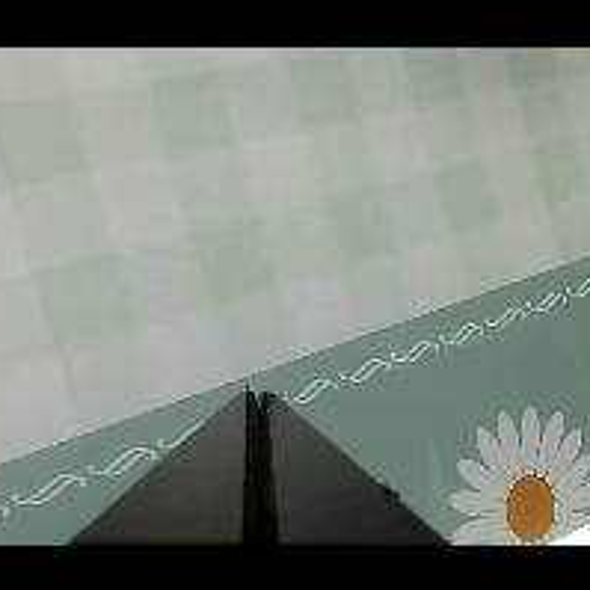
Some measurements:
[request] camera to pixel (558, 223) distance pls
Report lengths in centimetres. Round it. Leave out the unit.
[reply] 46
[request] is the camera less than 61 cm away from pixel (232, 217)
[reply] Yes.
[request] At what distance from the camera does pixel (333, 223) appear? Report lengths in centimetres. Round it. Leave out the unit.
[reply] 39
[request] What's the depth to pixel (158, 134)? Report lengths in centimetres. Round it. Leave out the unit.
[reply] 35
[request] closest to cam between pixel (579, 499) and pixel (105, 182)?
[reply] pixel (105, 182)
